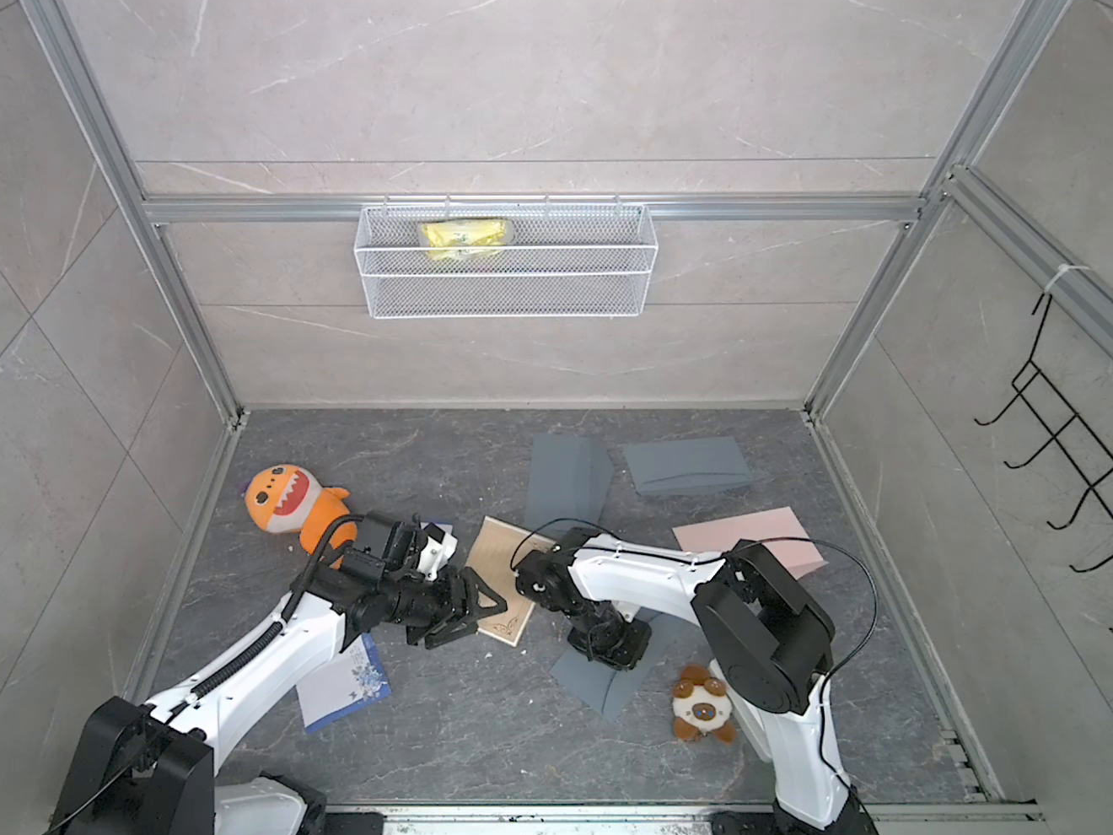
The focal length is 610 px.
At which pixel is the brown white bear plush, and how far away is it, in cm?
(703, 706), 82.9 cm
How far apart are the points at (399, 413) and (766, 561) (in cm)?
82.5
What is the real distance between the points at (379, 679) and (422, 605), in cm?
23.1
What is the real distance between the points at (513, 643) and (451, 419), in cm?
47.7
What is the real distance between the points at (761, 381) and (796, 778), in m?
0.817
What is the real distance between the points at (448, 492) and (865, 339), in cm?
80.5
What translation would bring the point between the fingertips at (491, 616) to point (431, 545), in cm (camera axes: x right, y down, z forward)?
-7.8, -9.5, -1.1
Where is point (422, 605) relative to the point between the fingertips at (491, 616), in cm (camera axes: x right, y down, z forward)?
-8.1, -3.6, -8.9
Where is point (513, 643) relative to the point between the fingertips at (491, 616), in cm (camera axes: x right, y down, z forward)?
3.2, 6.8, 11.5
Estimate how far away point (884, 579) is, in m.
1.045
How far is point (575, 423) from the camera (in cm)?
121.3
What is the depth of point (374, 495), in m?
1.102
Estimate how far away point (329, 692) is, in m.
0.871
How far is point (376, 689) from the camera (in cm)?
86.8
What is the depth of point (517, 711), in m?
0.862
